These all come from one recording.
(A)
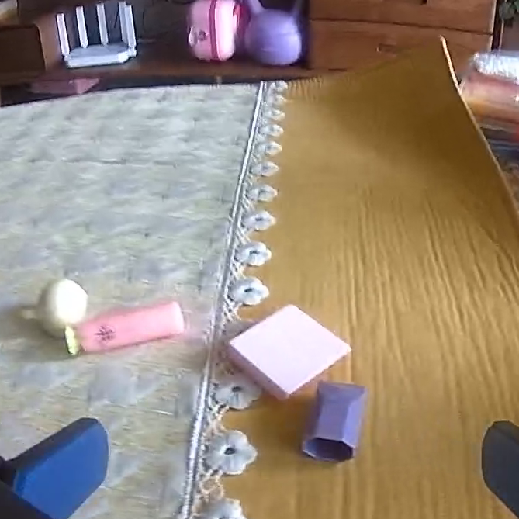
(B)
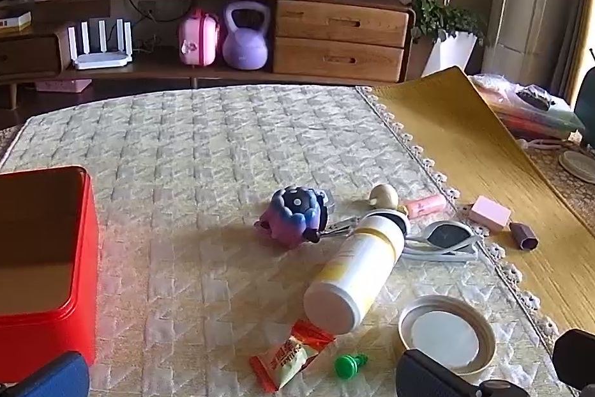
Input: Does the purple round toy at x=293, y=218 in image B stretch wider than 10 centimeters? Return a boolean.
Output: False
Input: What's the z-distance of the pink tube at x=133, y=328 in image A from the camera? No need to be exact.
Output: Maybe 27 centimeters.
